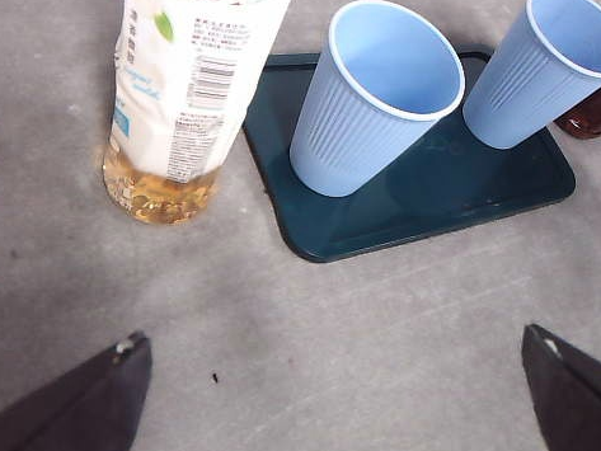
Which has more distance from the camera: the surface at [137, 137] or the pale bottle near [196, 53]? The surface at [137, 137] is farther.
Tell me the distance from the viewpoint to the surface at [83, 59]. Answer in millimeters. About 378 millimeters.
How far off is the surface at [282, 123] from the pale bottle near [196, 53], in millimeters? Somewhere around 180 millimeters.
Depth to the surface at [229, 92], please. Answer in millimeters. Somewhere near 244 millimeters.
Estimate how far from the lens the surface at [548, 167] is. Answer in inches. Looks like 18.4 inches.
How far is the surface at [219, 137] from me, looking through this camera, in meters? Its depth is about 0.275 meters.
